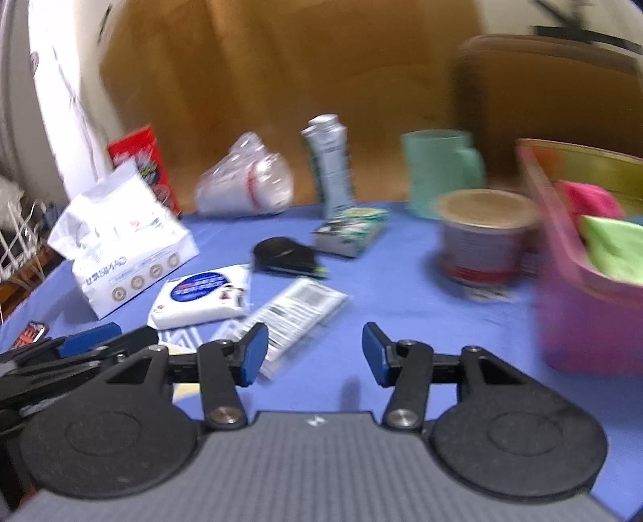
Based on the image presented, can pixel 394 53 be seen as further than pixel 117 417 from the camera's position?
Yes

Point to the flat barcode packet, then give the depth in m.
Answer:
(293, 311), 0.211 m

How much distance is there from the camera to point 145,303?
0.278 m

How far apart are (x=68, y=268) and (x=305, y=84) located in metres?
0.533

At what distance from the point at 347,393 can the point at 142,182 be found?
347 mm

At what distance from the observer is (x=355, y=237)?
273 millimetres

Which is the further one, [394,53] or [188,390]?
[394,53]

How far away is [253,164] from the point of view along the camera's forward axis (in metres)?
0.415

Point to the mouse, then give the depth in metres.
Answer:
(287, 257), 0.278 metres

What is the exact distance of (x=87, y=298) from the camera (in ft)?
0.848

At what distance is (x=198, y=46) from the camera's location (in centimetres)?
40.9

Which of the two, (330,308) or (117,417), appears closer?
(117,417)

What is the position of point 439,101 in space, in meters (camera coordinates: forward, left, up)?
(0.355, -0.176, 0.220)

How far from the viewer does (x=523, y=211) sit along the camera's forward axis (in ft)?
0.595

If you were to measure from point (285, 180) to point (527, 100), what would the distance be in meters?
0.378

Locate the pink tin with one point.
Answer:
(582, 281)

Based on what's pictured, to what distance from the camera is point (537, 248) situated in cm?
18.2

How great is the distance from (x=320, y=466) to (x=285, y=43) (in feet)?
1.628

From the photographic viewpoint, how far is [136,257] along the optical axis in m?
0.295

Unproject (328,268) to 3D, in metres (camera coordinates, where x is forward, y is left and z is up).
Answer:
(0.270, -0.012, -0.010)
